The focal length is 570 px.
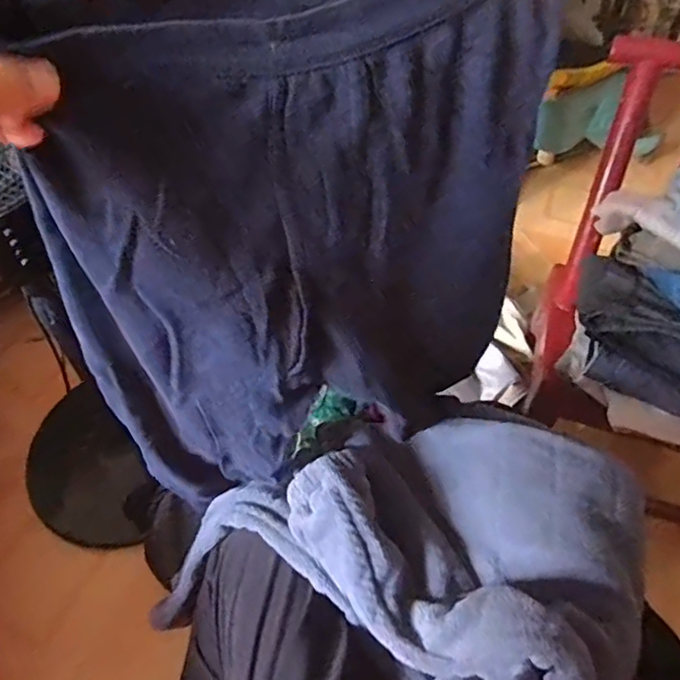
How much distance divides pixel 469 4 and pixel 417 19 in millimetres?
32

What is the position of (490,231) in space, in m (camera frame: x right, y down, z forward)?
(0.121, -0.089, 0.465)

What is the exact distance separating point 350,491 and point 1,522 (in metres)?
0.886

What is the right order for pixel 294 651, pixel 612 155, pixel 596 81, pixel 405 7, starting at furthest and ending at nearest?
pixel 596 81, pixel 612 155, pixel 294 651, pixel 405 7

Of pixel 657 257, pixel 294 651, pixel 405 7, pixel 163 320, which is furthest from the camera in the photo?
pixel 657 257

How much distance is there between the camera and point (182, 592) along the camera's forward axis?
2.278ft

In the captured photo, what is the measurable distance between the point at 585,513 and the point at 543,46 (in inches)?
15.83

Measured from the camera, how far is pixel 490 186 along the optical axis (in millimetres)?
415

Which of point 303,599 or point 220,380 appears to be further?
point 303,599

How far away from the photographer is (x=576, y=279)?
0.932 metres

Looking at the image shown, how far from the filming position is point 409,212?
0.397 m

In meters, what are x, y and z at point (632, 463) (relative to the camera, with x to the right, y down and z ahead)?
(0.514, 0.214, 1.071)

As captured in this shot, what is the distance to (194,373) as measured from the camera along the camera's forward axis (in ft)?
1.452

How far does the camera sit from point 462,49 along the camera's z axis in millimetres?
336

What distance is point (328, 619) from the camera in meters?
0.573

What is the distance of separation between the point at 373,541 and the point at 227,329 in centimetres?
24.2

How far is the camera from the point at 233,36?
29.1cm

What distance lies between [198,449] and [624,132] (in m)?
0.718

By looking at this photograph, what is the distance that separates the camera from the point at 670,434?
0.776 m

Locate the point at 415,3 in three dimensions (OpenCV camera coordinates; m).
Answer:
(0.043, -0.190, 0.311)

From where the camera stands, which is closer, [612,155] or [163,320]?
[163,320]

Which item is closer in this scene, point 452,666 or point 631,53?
point 452,666

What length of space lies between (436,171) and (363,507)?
1.007 feet
